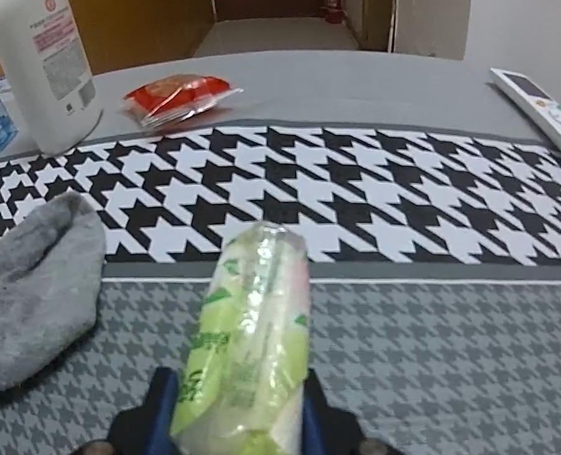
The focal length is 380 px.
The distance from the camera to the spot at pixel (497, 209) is 191 millimetres.
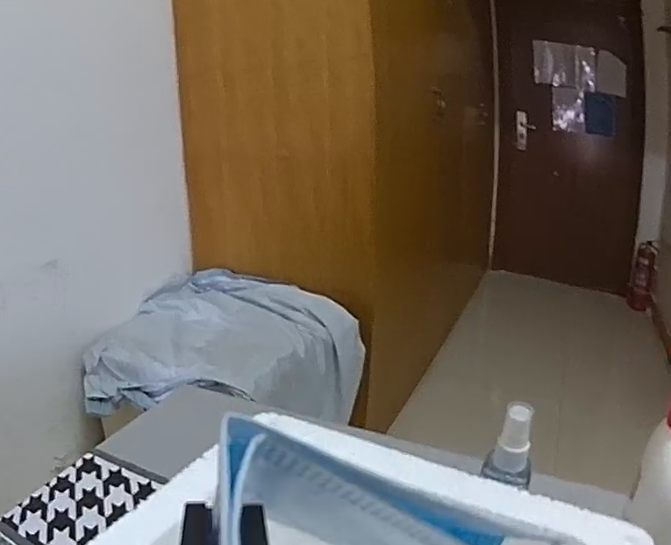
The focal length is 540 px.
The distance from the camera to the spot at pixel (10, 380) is 1039 millimetres.
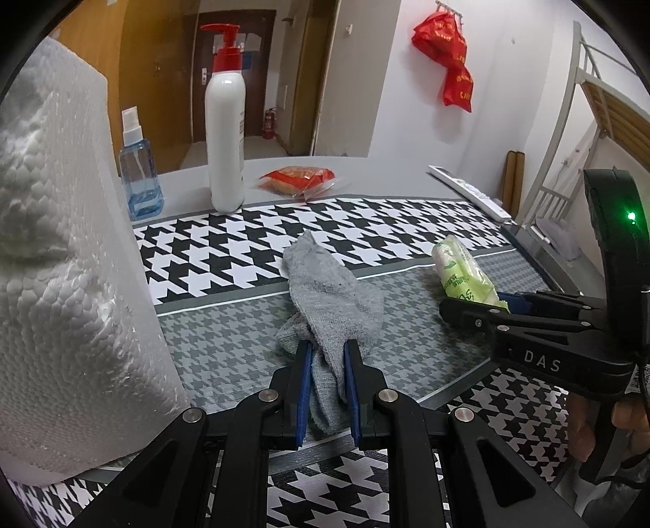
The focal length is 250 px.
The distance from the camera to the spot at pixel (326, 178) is 283 millimetres.
